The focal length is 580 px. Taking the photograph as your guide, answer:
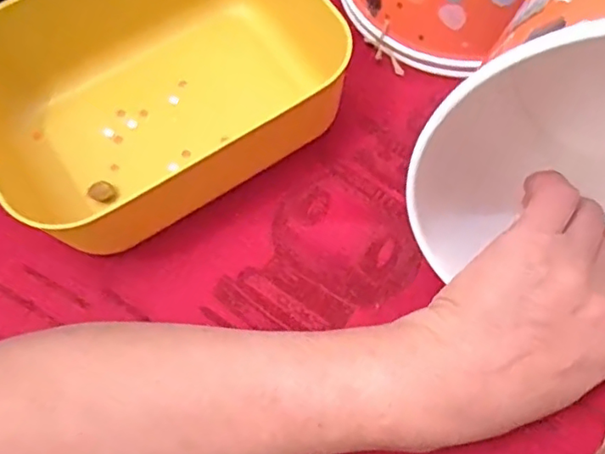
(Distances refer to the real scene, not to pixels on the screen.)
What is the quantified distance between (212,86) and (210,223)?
0.311 feet

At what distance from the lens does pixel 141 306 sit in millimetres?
322

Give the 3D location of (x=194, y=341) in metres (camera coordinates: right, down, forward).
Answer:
(-0.046, 0.050, 0.249)

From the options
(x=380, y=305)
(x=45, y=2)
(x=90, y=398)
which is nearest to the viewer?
(x=90, y=398)

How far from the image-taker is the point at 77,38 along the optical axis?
1.188 feet

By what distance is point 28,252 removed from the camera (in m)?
0.333

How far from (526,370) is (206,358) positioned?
135 millimetres

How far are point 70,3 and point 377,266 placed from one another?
226 mm

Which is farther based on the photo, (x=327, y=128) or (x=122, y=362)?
(x=327, y=128)

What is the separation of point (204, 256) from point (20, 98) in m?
0.141

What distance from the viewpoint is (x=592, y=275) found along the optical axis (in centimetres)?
24.1

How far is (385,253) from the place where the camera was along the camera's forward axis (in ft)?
1.048

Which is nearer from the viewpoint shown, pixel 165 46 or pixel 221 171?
pixel 221 171

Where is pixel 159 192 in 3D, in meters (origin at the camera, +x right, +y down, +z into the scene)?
(-0.068, -0.015, 0.289)

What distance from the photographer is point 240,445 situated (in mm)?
235

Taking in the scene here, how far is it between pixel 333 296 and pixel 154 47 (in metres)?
0.193

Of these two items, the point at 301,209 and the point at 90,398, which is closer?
the point at 90,398

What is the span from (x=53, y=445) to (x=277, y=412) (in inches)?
3.42

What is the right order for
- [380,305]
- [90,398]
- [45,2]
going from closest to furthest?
[90,398]
[380,305]
[45,2]

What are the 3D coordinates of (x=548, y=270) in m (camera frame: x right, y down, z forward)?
(0.104, 0.019, 0.235)

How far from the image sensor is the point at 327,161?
34.4 cm

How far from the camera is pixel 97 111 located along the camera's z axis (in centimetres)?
36.9

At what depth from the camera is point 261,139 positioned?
1.029 ft
